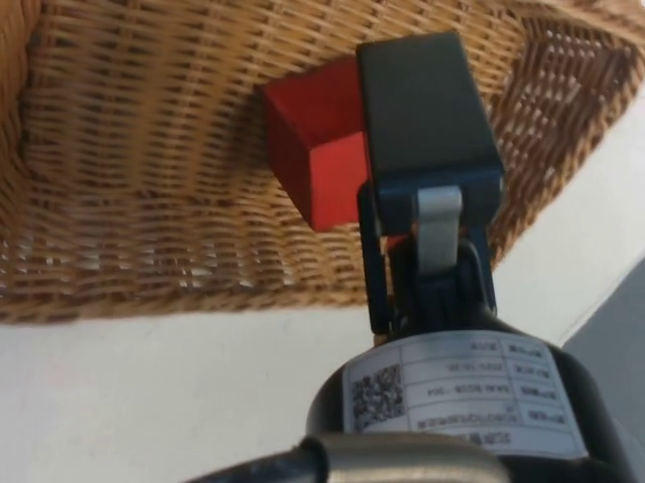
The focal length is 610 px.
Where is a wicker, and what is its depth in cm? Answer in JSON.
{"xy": [131, 152], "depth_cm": 26.0}
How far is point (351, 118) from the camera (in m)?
0.245
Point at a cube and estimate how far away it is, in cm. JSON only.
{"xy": [307, 136], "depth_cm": 23.9}
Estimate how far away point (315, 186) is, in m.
0.249
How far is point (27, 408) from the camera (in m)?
0.373
